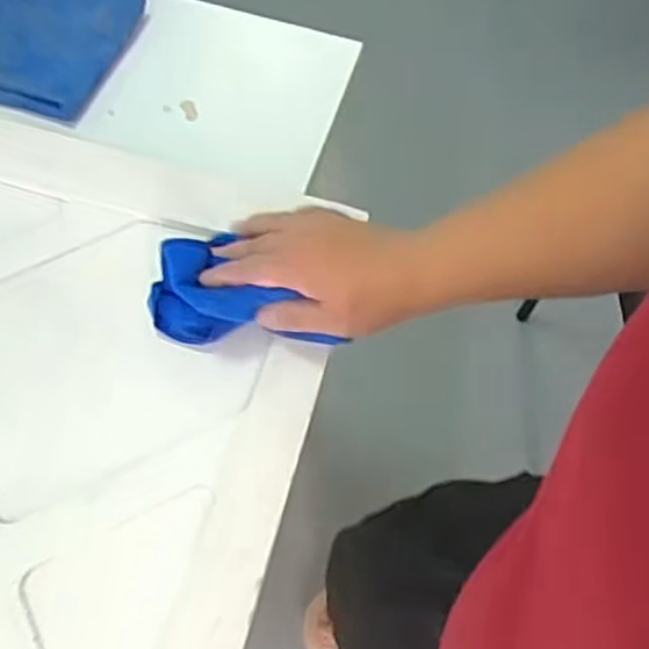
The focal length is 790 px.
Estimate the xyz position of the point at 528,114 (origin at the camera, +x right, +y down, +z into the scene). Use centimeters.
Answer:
(53.0, -54.7, 209.7)

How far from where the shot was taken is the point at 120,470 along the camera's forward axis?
1.576ft

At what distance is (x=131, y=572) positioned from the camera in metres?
0.45

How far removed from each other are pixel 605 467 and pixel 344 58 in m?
0.54

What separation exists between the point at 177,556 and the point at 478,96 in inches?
72.27

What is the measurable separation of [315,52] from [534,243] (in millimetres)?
356

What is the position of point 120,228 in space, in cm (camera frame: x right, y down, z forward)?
(-14.4, -6.8, 55.4)

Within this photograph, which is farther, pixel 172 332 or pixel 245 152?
pixel 245 152

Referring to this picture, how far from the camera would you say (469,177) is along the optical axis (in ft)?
7.19

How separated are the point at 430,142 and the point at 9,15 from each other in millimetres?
1596

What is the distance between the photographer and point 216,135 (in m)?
0.67

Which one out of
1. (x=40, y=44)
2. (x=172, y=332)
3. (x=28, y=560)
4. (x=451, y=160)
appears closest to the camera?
(x=28, y=560)

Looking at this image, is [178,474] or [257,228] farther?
[257,228]

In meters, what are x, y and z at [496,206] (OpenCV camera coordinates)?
(0.092, -0.064, 0.431)

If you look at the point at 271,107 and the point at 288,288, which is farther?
the point at 271,107

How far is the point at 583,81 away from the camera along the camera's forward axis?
6.683ft

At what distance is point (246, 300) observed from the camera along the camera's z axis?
1.624ft

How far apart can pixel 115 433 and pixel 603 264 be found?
0.30 meters

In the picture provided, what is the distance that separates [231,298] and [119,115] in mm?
235

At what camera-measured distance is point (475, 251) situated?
440 mm

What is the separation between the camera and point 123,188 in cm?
56.3

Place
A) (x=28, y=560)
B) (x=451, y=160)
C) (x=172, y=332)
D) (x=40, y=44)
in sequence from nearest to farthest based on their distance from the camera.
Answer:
1. (x=28, y=560)
2. (x=172, y=332)
3. (x=40, y=44)
4. (x=451, y=160)

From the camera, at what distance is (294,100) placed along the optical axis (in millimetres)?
699
